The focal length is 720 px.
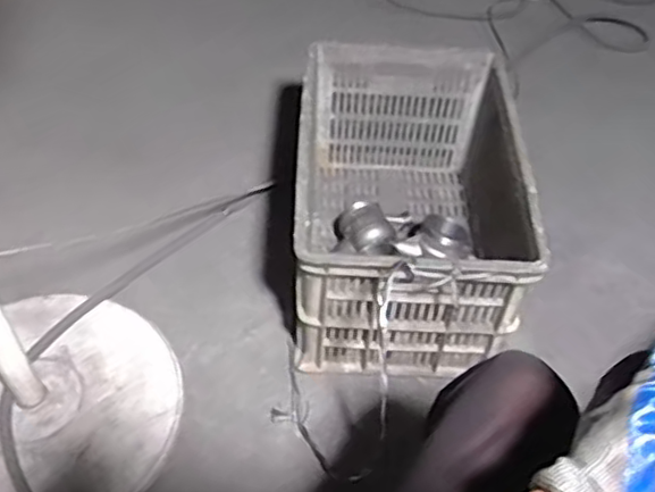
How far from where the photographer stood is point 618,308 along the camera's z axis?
1.167 metres

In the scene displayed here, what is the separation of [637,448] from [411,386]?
707 millimetres

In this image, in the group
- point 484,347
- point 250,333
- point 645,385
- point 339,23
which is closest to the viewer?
point 645,385

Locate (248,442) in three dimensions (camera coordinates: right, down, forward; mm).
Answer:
(-111, 273, 1000)

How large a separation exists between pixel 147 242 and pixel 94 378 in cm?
29.6

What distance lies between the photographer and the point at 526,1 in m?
1.833

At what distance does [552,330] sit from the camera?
111.5cm

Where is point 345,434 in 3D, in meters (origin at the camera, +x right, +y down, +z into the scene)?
(0.025, 0.262, 0.998)

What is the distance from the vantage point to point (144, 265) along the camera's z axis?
46.77 inches

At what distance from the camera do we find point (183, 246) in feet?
4.084

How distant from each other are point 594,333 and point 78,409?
0.778 meters

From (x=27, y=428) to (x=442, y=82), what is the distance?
0.843 m

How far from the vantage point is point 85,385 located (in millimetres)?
999

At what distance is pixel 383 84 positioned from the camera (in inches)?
48.63

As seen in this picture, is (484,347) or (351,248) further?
(351,248)

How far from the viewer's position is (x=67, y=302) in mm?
1103

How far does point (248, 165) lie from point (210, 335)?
1.295 feet

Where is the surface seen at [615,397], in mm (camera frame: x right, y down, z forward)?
(169, 88, 418)

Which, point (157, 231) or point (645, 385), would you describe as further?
point (157, 231)

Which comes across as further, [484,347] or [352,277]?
[484,347]

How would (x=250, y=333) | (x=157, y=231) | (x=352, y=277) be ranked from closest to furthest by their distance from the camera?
(x=352, y=277) < (x=250, y=333) < (x=157, y=231)

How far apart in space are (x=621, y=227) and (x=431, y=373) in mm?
531

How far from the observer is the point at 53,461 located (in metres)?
0.926
